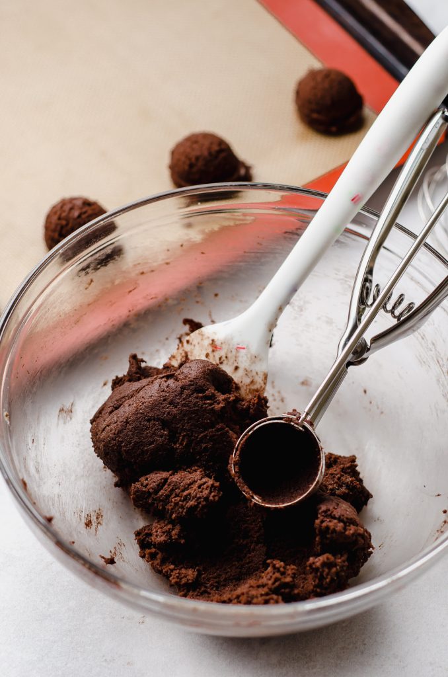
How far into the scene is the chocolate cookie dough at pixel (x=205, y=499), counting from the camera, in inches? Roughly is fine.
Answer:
around 18 in
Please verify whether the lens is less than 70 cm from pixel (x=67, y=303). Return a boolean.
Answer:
true
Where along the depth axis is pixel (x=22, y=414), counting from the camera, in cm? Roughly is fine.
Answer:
around 48 cm
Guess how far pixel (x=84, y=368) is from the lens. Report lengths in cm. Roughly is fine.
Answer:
around 53 cm
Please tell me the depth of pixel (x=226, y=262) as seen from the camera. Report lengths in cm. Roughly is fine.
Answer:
around 56 cm
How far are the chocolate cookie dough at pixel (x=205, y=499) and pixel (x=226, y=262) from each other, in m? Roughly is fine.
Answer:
around 0.15 m
